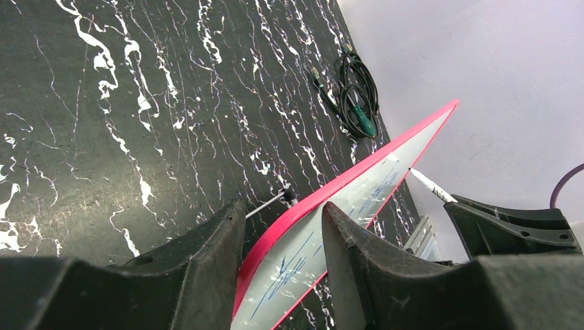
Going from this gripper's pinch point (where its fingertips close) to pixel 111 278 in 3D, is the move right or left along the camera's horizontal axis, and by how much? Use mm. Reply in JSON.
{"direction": "left", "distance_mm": 22}

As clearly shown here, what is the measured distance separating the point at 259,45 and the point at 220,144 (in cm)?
23.5

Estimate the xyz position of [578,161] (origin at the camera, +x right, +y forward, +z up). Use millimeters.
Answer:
(656, 662, 15)

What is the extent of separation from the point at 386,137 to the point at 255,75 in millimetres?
491

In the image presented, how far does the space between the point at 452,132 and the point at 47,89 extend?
85.7cm

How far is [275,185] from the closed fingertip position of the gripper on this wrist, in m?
0.338

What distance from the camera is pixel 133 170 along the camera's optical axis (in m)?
0.332

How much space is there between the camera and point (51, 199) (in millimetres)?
273

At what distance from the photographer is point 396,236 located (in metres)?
0.758

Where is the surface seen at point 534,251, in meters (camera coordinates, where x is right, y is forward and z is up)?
(0.270, 0.320, -0.092)

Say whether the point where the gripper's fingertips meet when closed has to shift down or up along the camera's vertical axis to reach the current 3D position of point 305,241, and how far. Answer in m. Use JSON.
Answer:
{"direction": "down", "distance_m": 0.026}

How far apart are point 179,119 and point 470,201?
379 mm

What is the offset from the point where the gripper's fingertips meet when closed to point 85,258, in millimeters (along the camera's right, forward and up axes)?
(-189, 130, -68)

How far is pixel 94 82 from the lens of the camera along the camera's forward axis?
12.80 inches

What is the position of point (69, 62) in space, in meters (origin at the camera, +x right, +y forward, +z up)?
(-0.231, 0.312, 0.113)

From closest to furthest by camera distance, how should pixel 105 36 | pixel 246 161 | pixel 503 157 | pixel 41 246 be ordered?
1. pixel 41 246
2. pixel 105 36
3. pixel 246 161
4. pixel 503 157

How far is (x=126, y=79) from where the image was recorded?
35.3 cm

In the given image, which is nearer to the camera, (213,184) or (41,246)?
(41,246)

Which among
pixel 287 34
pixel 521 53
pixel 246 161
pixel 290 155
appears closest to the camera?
pixel 246 161

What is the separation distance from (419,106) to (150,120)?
2.398 ft

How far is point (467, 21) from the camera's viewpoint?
0.720m

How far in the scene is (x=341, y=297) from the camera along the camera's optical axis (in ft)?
0.320

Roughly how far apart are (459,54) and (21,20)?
850mm

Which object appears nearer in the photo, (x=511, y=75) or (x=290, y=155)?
(x=290, y=155)

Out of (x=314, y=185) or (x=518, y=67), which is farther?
(x=518, y=67)

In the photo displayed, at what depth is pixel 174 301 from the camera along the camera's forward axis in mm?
57

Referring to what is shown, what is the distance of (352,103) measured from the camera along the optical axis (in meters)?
0.738
